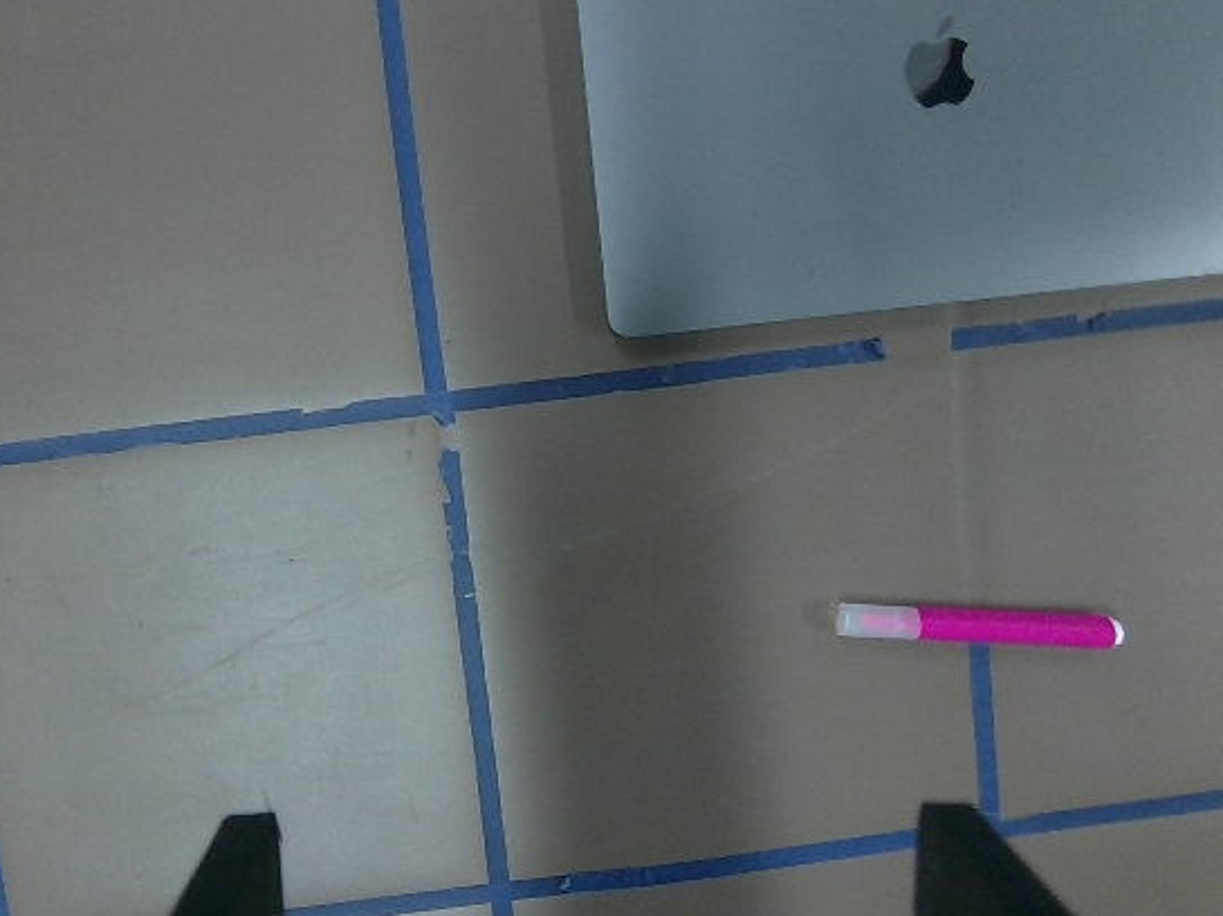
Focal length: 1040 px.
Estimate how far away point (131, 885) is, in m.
0.499
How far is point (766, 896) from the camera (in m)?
0.507
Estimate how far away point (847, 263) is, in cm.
46.3
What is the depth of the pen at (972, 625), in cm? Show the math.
Actual size: about 13.5 cm
Edge pixels: (833, 619), (1122, 632)
Size in pixels = sqrt((1122 - 833)^2 + (632 - 619)^2) = 289 px
Depth = focal length * actual size / size in pixels = 1040 * 13.5 / 289 = 48.6 cm
